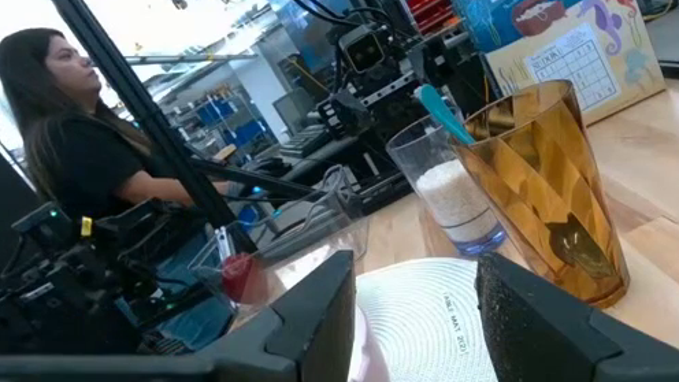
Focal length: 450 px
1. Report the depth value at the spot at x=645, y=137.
488 mm
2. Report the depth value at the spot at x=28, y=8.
4401 mm
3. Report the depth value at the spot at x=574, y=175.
274 mm
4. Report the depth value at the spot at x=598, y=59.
546 mm
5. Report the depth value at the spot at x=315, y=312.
73 mm
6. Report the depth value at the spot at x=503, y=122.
333 mm
